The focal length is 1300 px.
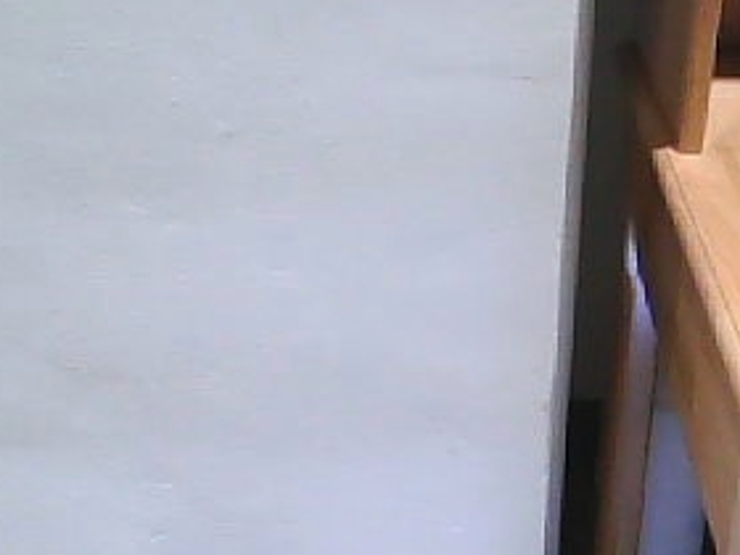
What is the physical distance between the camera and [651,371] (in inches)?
38.43

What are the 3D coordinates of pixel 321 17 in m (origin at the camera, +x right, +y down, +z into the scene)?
(-0.026, -0.143, 0.745)

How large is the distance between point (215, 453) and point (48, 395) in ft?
0.360

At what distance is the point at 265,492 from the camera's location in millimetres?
889

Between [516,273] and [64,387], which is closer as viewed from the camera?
[516,273]

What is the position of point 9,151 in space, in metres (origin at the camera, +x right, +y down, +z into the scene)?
(-0.204, -0.071, 0.792)

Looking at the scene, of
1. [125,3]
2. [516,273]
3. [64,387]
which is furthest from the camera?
[64,387]

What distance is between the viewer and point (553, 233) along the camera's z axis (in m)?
0.791

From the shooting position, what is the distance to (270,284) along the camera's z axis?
820 mm

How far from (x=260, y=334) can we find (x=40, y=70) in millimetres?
199

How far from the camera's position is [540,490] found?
0.874 m

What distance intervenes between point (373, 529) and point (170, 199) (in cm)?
26.8

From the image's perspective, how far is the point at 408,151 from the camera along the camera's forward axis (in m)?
0.776

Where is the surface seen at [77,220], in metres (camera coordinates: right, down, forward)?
(-0.171, -0.032, 0.809)

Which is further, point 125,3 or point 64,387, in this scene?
point 64,387

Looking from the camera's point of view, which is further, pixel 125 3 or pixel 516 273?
pixel 516 273

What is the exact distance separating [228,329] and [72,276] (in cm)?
9.7

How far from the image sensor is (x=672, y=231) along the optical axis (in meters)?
0.714

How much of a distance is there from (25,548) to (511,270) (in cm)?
38.8

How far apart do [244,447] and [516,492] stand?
0.184 m

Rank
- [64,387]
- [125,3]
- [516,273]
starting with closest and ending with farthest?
[125,3] < [516,273] < [64,387]

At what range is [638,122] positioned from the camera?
0.835 meters

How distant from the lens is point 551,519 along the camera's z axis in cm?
89.6
